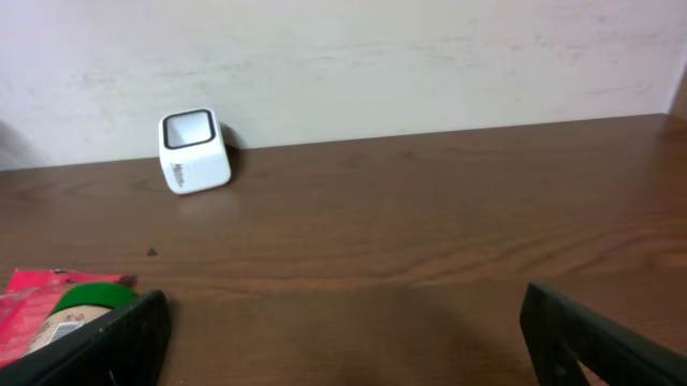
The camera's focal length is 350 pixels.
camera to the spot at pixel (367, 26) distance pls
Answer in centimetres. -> Approx. 51.0cm.
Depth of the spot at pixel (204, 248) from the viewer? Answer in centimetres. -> Approx. 38.5cm.
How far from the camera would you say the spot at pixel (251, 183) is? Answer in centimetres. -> Approx. 50.3cm.
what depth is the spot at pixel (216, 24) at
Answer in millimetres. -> Approx. 510mm.
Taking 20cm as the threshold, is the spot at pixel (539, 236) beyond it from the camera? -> Yes.
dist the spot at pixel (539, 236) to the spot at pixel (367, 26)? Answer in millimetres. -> Approx. 368mm.
